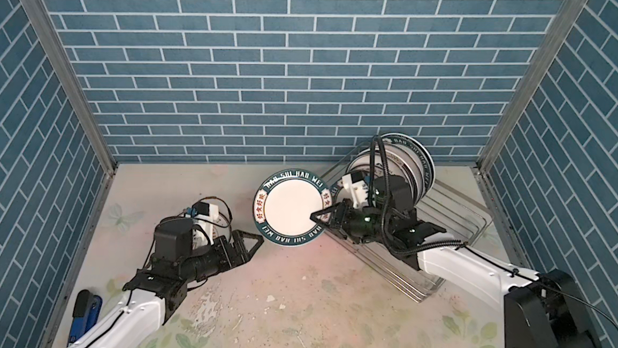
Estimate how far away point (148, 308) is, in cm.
57.3
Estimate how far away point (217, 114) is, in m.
1.126
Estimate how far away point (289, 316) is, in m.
0.924
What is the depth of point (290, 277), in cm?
98.6
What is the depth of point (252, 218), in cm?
87.4
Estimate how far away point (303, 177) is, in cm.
89.2
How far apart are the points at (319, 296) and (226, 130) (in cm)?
55.8
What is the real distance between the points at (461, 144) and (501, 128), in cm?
11.6
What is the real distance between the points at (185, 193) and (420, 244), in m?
0.741
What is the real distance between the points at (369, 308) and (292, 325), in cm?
19.1
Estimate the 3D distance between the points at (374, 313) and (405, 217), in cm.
32.6
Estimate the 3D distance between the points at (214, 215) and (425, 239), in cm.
39.9
